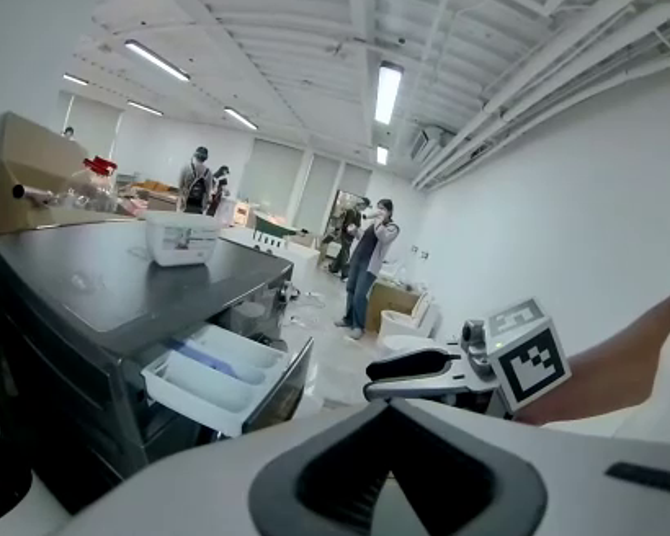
Which of the spot at (x=317, y=192) and the drawer at (x=218, y=371) is at the front, depth-wise?
The drawer at (x=218, y=371) is the nearer one.

Say how far the spot at (x=188, y=379) is from the spot at (x=417, y=160).
Approximately 4.4 metres.

distance camera the spot at (x=196, y=141)
It's 5.0 metres away.

closer one? the spot at (x=469, y=131) / the spot at (x=450, y=200)
It looks like the spot at (x=469, y=131) is nearer.

Compare the depth of the spot at (x=417, y=160) and the spot at (x=196, y=350); which is closer to the camera?
The spot at (x=196, y=350) is in front.

I want to know how far the spot at (x=188, y=379) is from the camera.
Approximately 0.3 metres.

